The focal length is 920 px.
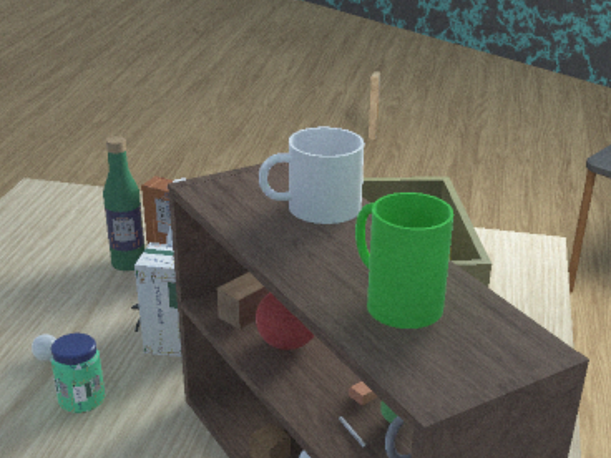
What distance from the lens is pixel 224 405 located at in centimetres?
128.3

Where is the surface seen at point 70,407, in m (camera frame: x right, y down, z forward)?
(-0.323, 0.246, 1.281)

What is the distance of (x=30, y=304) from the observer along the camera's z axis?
1535 millimetres

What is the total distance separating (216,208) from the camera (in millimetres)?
1099

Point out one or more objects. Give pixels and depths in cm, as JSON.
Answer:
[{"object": "bottle", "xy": [122, 208], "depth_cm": 157.5}, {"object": "cube", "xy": [269, 445], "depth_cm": 115.4}, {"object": "mug", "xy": [321, 178], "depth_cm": 104.2}, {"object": "jar", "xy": [77, 372], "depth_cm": 125.3}]

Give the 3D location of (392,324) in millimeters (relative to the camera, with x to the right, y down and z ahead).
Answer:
(84, 92, 881)

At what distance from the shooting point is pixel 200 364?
1.281 meters

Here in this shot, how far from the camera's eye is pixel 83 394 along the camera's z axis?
127.2 cm

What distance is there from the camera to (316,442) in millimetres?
975

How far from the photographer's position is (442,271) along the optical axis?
0.865 metres

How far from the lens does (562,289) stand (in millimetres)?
1592
